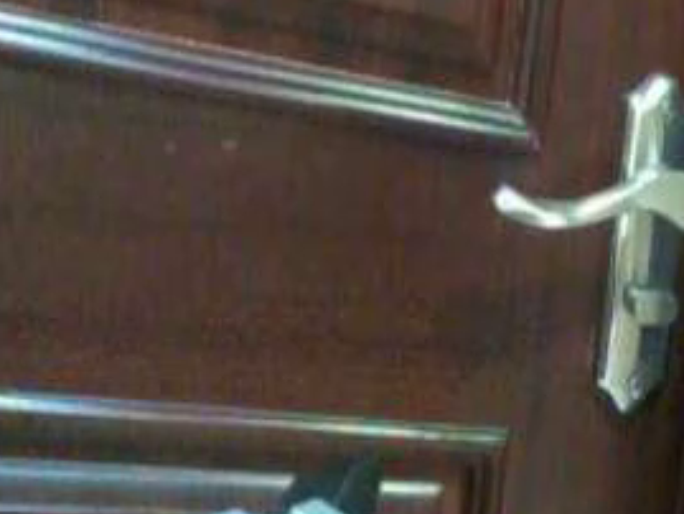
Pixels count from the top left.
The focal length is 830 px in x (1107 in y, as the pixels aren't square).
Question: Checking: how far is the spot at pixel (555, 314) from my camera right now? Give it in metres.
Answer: 0.460 metres

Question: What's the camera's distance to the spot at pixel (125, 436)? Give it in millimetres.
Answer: 453 millimetres

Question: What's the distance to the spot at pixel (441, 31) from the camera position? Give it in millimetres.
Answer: 432 millimetres

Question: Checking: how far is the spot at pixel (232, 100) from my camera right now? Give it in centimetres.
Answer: 42.9 centimetres

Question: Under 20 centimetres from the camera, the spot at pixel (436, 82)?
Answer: no

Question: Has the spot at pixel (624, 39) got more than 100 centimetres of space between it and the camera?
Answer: no

